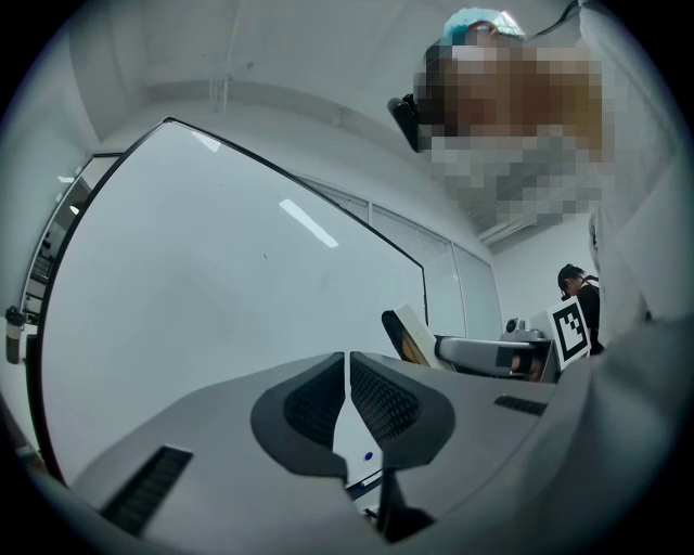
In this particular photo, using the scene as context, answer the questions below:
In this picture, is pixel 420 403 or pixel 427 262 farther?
pixel 427 262

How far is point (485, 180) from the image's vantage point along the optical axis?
1708 millimetres

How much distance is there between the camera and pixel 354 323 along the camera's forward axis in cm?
44.3

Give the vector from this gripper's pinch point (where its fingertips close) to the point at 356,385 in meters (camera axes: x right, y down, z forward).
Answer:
(-0.002, 0.019, -0.012)

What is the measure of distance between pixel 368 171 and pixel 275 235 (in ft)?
4.731

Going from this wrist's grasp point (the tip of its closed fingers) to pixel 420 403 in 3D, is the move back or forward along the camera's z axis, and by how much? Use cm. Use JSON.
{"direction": "back", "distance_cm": 5.8}

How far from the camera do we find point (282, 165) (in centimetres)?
106.8

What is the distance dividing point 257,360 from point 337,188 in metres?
1.260

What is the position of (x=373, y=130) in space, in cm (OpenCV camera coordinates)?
(31.0, -167.8, 150.0)

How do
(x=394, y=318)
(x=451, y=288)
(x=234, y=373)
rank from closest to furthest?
1. (x=394, y=318)
2. (x=234, y=373)
3. (x=451, y=288)

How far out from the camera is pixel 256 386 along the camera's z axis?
6.2 cm

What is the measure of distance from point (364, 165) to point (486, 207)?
88.16 inches

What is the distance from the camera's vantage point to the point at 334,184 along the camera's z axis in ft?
3.911

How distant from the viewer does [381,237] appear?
24.97 inches

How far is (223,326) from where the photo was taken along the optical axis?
242 mm

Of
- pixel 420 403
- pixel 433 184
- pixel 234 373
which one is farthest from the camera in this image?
pixel 433 184

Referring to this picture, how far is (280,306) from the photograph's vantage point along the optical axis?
0.322 m

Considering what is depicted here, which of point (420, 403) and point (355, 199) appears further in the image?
point (355, 199)

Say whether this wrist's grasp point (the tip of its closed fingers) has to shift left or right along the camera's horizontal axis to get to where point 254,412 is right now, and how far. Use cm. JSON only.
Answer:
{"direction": "left", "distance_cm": 4.2}

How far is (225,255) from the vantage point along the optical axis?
10.57 inches

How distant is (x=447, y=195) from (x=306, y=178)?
1.986m

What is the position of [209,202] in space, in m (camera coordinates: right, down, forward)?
(-0.279, -0.152, 0.260)

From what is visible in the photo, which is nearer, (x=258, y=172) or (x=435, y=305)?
(x=258, y=172)

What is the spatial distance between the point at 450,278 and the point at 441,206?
0.979m

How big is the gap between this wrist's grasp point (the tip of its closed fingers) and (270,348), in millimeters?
252

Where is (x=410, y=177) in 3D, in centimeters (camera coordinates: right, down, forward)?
(75.2, -117.1, 168.6)

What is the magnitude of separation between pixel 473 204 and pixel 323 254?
115.54 inches
